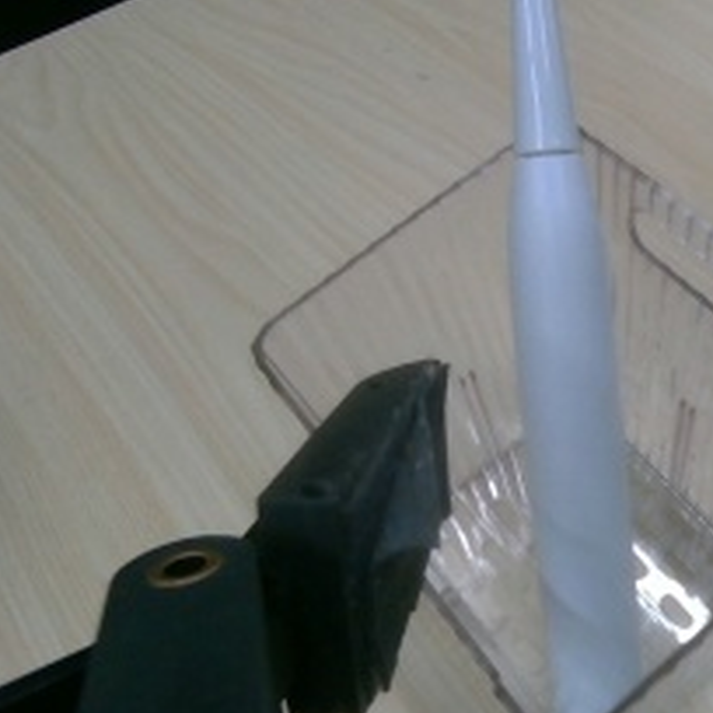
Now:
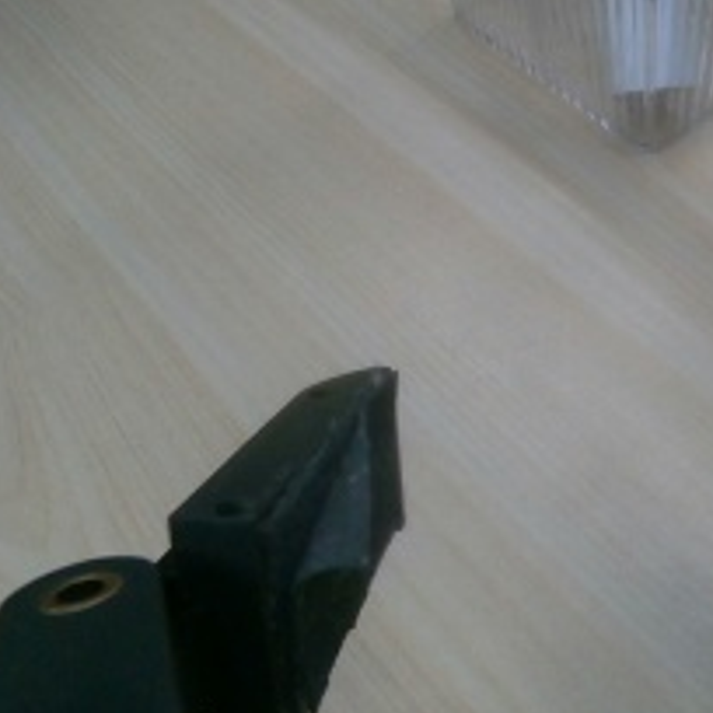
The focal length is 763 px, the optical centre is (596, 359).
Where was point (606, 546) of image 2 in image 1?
out of view
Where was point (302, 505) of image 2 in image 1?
on the gripper
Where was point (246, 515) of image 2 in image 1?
on the gripper
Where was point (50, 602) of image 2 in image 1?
on the gripper
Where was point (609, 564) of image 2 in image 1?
out of view
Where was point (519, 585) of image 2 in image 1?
out of view
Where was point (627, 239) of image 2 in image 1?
out of view
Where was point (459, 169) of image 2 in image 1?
out of view
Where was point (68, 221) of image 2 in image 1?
out of view
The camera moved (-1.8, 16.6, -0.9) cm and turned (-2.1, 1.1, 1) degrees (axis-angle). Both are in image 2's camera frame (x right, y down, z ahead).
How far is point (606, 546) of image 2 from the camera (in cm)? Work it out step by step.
Same point in image 1: out of view, so can't triangulate
Estimated depth ≈ 16.1 cm
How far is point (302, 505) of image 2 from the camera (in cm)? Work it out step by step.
Same point in image 1: it moves with the camera, so can't triangulate
Estimated depth ≈ 7.1 cm
